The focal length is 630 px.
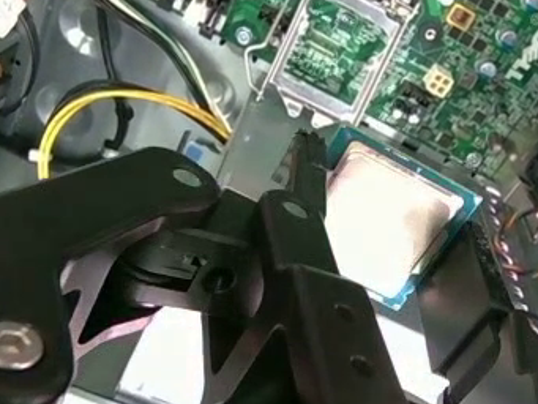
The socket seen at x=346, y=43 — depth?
Approximately 30.1 centimeters.
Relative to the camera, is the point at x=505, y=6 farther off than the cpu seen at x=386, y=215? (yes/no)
Yes
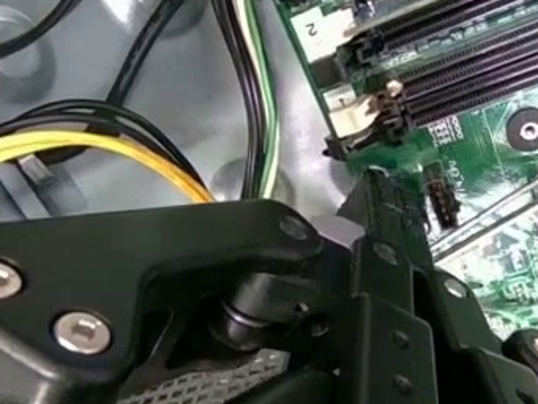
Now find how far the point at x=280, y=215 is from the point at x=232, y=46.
6.5 centimeters
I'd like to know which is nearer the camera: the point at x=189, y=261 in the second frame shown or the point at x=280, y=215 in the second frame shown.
The point at x=189, y=261 in the second frame shown is closer to the camera.
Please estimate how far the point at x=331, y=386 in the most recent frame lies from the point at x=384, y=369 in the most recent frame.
Looks like 0.8 centimeters.
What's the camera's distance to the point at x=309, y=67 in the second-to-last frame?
Maybe 30.9 centimeters.
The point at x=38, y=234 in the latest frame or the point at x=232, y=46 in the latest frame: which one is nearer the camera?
The point at x=38, y=234 in the latest frame is closer to the camera.
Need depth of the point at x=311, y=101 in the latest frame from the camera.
I'd say 17.8 centimeters.
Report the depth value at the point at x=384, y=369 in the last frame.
Looks like 8.2 centimeters.
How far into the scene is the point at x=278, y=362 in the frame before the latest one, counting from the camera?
Its depth is about 8.7 centimeters.
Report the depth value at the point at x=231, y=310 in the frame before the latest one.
The camera is 11.2 centimeters from the point at x=231, y=310 in the frame before the latest one.
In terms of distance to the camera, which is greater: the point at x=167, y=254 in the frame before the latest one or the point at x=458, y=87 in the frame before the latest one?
Probably the point at x=458, y=87 in the frame before the latest one.
